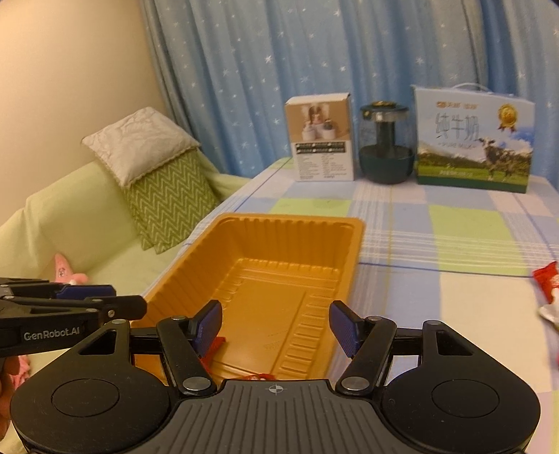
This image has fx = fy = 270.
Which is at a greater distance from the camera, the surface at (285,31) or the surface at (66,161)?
The surface at (66,161) is further away.

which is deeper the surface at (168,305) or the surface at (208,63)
The surface at (208,63) sits farther back.

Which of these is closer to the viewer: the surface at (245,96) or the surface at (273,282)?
I'd say the surface at (273,282).

